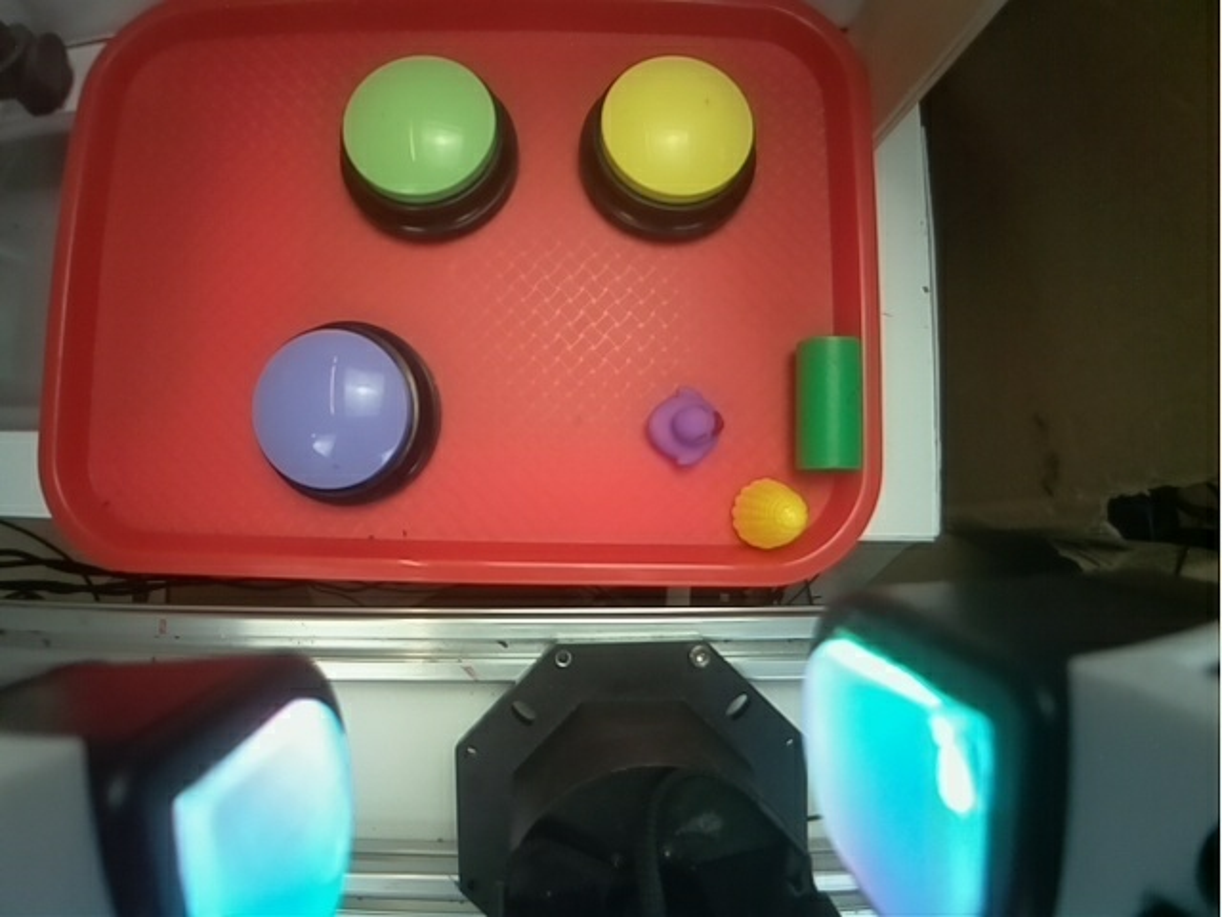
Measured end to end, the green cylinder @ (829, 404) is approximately 6 cm.
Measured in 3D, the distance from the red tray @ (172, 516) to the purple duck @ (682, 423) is 25 cm.
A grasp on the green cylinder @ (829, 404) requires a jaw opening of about 3 cm.
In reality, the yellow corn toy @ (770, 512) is 4 cm wide.
